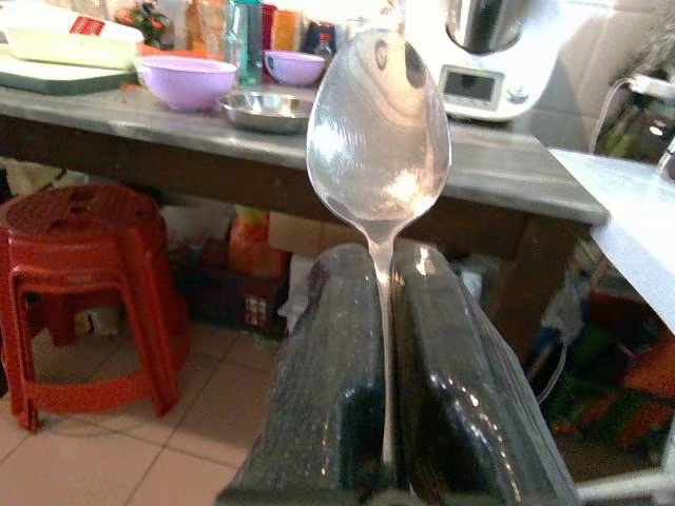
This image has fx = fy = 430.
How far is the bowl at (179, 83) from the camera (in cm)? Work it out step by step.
Real span: about 12.4 cm
Endpoints: (145, 83), (233, 83)
Span in the image = 233 - 145 = 88 px
Depth = focal length * real span / span in the image = 430 * 12.4 / 88 = 60.6 cm
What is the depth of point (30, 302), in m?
0.871
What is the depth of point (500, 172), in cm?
54.3
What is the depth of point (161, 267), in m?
0.916
